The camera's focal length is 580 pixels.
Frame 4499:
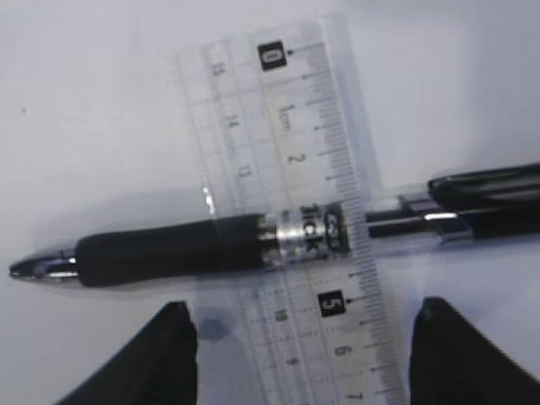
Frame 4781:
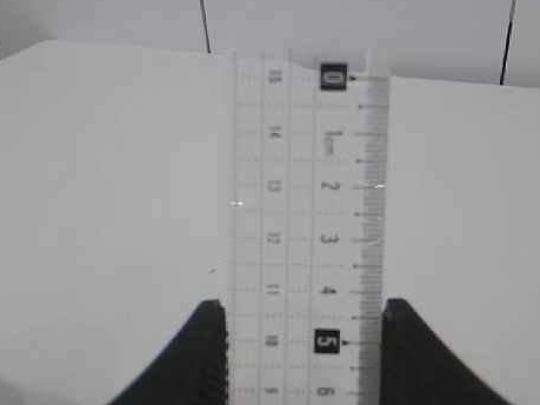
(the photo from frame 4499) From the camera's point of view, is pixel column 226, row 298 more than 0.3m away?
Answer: Nope
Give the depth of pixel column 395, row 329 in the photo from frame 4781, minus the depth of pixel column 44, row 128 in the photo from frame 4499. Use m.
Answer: -0.028m
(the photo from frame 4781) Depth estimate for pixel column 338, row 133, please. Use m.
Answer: 0.105m
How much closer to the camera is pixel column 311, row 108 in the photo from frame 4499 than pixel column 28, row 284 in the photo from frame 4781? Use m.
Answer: 0.332m
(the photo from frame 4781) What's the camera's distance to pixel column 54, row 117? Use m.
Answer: 0.693m
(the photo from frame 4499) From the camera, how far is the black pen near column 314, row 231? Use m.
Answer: 0.115m
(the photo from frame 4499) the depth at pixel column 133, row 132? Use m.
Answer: 0.126m
